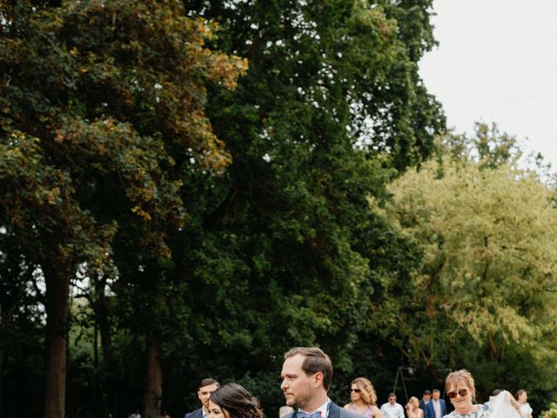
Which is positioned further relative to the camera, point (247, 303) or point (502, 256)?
point (502, 256)

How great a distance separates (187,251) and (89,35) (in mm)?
6694

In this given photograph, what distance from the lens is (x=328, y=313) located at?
2608 cm

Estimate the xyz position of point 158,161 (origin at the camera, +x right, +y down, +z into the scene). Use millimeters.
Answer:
(-2747, -1089, 22047)

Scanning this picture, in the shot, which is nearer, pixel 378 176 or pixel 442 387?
pixel 378 176

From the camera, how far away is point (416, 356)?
1501 inches

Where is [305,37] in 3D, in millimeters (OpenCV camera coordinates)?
(739, -4607, 25875)

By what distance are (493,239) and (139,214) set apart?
770 inches

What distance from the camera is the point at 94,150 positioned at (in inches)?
705

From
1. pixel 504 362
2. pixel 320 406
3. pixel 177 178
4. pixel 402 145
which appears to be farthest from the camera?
pixel 504 362

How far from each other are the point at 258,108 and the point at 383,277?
23.1 feet

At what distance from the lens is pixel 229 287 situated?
79.5 ft

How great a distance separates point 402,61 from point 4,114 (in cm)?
1469

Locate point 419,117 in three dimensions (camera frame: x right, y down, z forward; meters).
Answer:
(4.76, -3.09, 32.31)

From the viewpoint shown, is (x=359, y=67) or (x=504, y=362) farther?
(x=504, y=362)

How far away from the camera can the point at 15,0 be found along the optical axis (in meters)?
18.2

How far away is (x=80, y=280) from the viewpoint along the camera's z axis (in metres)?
26.4

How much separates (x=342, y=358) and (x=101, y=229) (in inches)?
443

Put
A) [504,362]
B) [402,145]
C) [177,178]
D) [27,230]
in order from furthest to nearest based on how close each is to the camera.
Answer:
[504,362], [402,145], [177,178], [27,230]

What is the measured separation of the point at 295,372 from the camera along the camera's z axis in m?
5.83

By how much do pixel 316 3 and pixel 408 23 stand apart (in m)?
6.98

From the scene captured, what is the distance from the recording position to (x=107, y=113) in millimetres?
20094

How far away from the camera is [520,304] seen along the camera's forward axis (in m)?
36.1
